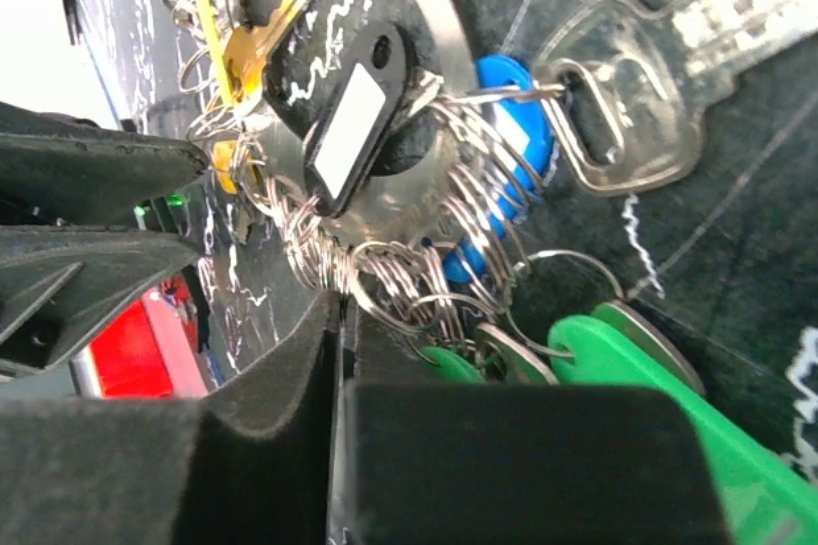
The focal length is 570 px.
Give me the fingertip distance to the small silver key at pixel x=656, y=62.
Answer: 9.8 centimeters
